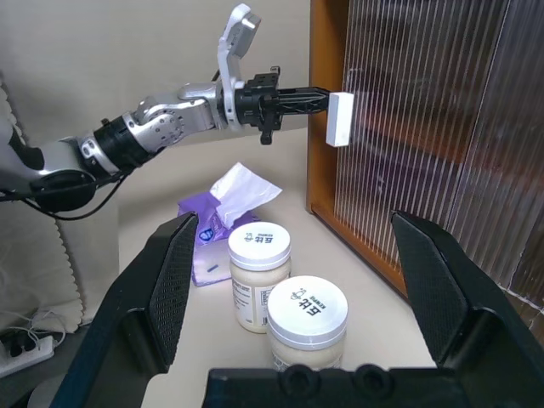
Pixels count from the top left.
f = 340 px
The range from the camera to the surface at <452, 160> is 255 mm.
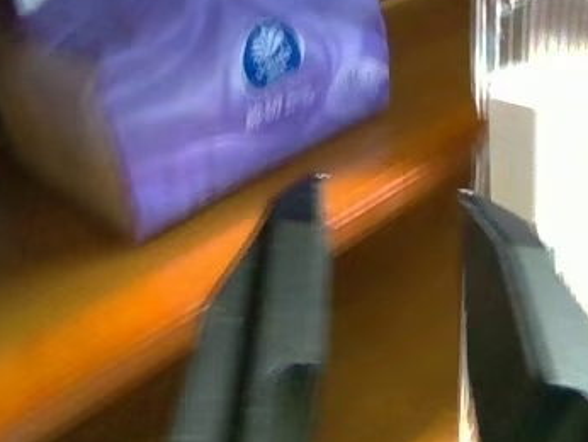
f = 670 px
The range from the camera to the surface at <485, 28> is 202 mm.
